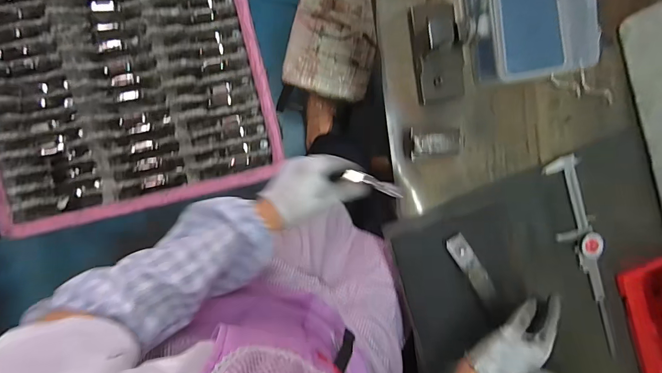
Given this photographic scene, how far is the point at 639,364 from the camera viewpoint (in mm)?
597

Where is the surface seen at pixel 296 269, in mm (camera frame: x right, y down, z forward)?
(-55, 132, 564)

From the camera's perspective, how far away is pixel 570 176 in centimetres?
55.5

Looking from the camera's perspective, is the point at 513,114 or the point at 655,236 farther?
the point at 655,236

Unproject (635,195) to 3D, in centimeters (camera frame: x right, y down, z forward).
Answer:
(52.8, 1.5, 62.1)

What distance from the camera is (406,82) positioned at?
1.662 ft

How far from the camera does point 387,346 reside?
0.580m

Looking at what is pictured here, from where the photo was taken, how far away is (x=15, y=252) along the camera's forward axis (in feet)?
3.671

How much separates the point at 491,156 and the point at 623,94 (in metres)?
0.240

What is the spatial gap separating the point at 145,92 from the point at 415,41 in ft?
1.796

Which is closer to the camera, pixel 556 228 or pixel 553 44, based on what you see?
pixel 553 44

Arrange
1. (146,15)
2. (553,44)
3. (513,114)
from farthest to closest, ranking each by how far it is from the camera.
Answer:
1. (146,15)
2. (513,114)
3. (553,44)

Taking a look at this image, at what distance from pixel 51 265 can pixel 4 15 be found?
2.854ft

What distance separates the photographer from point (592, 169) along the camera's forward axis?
2.233ft

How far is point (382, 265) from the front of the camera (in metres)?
0.602

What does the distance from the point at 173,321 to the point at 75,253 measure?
3.730 ft

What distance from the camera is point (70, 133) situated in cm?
71.7

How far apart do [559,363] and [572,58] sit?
1.432 ft

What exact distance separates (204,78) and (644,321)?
2.931ft

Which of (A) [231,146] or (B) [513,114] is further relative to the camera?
(A) [231,146]

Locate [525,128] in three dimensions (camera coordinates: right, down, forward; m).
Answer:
(0.299, -0.089, 0.549)

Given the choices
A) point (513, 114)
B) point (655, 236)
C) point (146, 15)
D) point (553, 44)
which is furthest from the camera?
point (146, 15)

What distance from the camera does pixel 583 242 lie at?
22.34 inches
